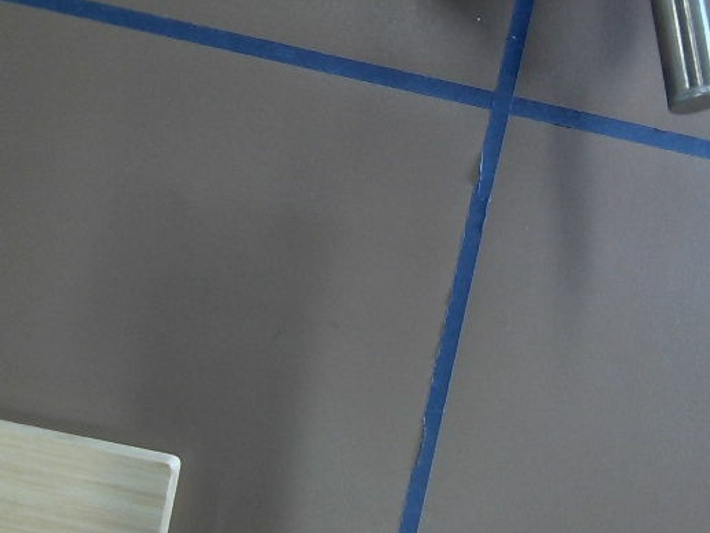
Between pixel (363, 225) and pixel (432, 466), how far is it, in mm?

Measured point to point, pixel (432, 466) and pixel (363, 225) are 139 mm apart.

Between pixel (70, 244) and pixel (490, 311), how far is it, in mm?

Measured point to point, pixel (490, 311) and pixel (70, 244) are 233 mm apart.

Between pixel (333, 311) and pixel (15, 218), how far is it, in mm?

Measured point to point, pixel (15, 218) and pixel (333, 311) are 180 mm apart.

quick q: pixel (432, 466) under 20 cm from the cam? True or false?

false

